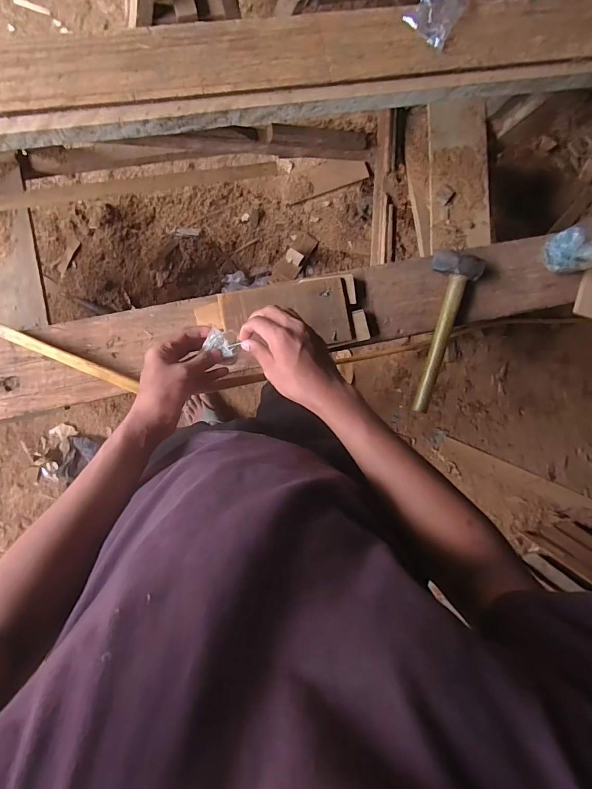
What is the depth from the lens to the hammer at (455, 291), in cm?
71.1
